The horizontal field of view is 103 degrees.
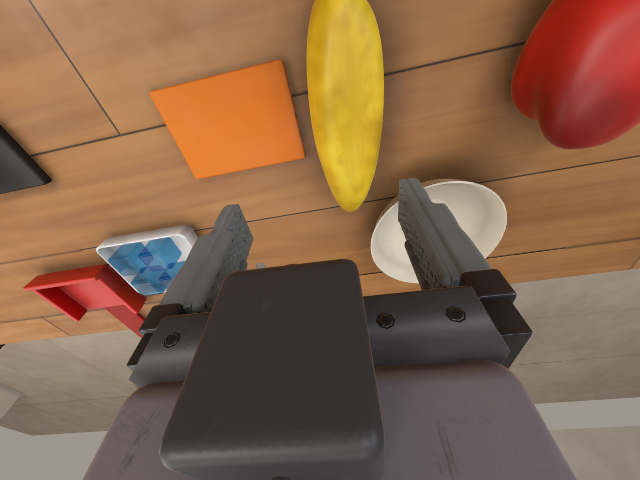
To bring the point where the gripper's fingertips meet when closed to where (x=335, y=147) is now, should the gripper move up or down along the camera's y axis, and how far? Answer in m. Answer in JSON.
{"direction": "up", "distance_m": 0.060}

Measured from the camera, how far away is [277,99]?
9.31 inches

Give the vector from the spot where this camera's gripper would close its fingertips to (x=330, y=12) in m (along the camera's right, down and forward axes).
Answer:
(0.007, -0.130, 0.007)

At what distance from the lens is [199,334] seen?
0.240ft

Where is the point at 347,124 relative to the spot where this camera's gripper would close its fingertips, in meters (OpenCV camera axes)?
(0.022, -0.075, 0.046)

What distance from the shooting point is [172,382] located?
6.6 centimetres

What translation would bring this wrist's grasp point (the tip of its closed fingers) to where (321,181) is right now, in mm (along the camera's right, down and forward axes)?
(2, -51, 139)

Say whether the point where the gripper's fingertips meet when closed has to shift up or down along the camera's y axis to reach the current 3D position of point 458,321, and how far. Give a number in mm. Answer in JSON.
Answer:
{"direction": "down", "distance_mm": 38}

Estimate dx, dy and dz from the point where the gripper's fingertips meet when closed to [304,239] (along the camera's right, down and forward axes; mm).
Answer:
(-22, 17, 194)

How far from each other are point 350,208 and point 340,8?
154 millimetres

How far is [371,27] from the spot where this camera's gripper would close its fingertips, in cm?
13.3

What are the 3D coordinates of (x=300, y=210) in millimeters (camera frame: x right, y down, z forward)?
(-25, -37, 321)

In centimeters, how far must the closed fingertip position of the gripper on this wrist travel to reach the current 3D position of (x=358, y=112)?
9.8

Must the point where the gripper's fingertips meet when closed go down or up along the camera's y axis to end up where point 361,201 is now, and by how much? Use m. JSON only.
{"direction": "up", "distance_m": 0.021}

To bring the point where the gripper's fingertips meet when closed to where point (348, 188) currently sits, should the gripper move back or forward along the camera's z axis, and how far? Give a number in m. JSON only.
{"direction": "forward", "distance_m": 0.084}

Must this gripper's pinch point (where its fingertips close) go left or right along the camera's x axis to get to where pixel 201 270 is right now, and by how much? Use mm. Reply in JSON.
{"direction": "left", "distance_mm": 52}

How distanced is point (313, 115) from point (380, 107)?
0.06m

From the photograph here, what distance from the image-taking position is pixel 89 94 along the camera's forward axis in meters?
0.24

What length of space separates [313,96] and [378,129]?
59 mm

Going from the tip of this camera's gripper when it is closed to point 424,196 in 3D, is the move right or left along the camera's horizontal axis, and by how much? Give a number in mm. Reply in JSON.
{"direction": "right", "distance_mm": 52}
